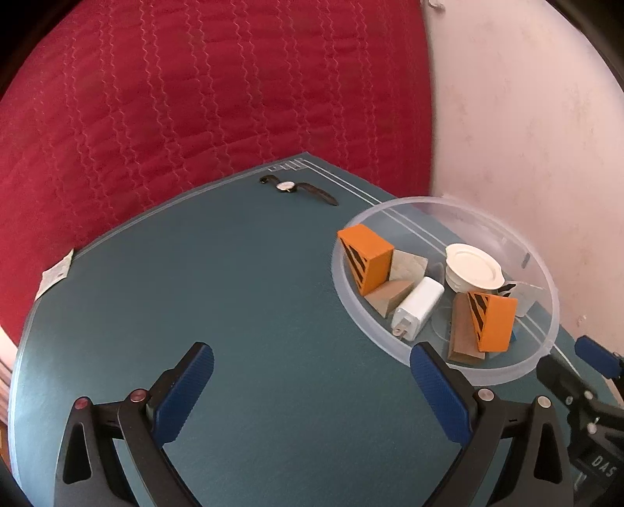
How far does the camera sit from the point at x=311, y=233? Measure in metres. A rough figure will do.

approx. 0.30 metres

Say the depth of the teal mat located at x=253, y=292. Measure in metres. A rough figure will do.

approx. 0.23 metres

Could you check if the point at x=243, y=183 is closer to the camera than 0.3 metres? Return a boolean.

false

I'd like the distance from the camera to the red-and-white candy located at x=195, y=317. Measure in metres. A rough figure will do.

no red-and-white candy in this image

